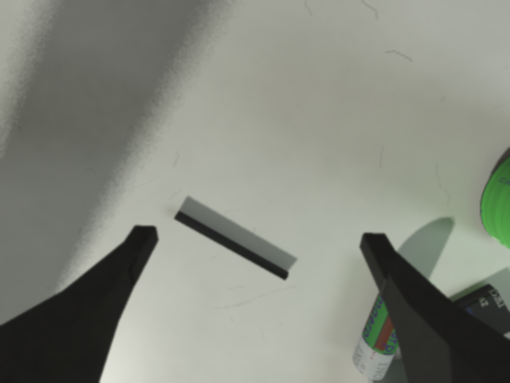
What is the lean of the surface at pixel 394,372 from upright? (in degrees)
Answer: 0
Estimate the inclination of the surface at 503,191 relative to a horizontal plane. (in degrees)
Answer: 90
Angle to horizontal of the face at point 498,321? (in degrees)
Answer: 0
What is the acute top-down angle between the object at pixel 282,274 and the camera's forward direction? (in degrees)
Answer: 60
